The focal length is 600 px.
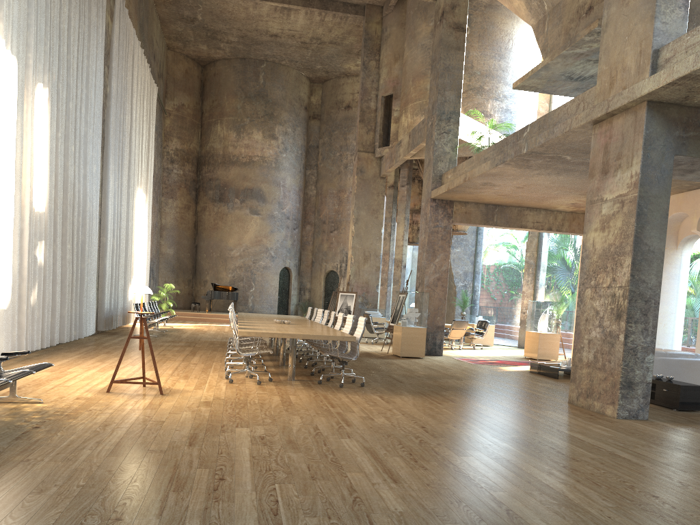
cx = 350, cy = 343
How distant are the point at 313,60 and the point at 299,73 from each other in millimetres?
1559

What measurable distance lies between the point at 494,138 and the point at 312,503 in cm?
1579

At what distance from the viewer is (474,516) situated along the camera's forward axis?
12.0 ft

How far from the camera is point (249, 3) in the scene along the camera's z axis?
844 inches

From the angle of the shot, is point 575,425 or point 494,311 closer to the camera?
point 575,425

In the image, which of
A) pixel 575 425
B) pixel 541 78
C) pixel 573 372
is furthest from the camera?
pixel 541 78

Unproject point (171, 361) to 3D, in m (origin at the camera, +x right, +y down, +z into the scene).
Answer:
(-3.10, 0.32, 10.41)

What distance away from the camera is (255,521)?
11.0 feet

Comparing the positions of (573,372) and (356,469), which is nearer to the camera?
(356,469)

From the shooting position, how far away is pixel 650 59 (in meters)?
7.13

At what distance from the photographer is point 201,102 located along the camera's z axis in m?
27.9

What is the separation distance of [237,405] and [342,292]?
44.5ft

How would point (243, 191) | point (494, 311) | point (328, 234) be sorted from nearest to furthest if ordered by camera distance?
point (243, 191), point (328, 234), point (494, 311)

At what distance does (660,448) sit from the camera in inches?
233

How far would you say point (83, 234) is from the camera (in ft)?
41.9

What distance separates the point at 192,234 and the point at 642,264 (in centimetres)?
2377

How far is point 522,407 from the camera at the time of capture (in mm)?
7851

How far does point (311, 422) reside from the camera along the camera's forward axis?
6116 millimetres

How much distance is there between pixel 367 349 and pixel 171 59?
18268 millimetres

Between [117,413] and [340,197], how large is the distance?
23.5m

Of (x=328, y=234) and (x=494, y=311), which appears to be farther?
(x=494, y=311)

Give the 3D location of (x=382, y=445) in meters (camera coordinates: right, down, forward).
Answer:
(0.29, 0.90, 5.31)

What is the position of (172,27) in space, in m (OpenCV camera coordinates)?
(-7.03, -12.52, 23.80)
